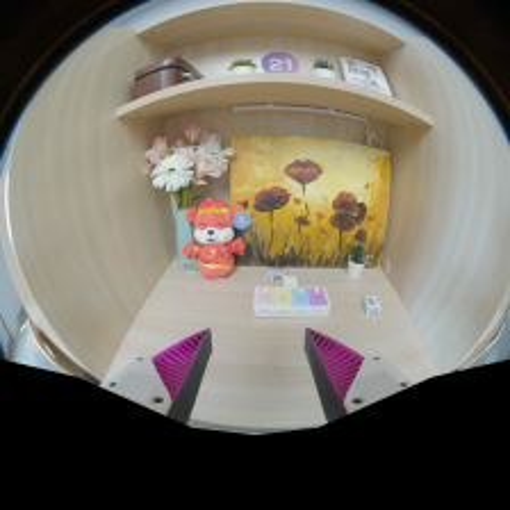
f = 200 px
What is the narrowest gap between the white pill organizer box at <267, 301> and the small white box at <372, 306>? Roughly 0.103 m.
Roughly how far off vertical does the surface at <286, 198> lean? Roughly 12°.
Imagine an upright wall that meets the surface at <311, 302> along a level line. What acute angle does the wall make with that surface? Roughly 85°.
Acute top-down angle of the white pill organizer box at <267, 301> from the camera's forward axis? Roughly 86°.
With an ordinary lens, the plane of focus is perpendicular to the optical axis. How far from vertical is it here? Roughly 32°.
